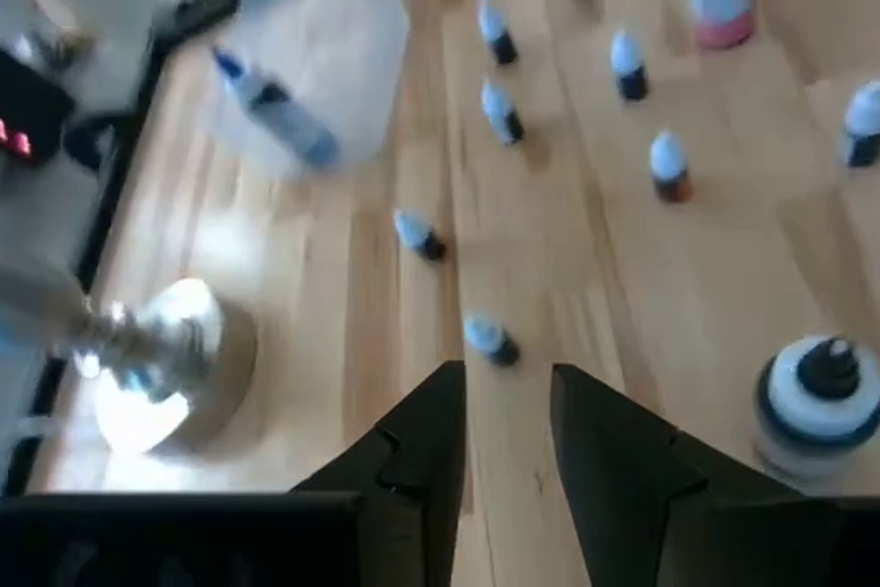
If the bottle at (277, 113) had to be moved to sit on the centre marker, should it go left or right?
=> Right
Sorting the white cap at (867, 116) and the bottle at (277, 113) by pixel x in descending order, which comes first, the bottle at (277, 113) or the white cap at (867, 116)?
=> The white cap
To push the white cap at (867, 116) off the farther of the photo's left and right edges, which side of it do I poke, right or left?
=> Right
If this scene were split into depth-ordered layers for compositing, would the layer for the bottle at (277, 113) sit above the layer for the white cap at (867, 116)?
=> No
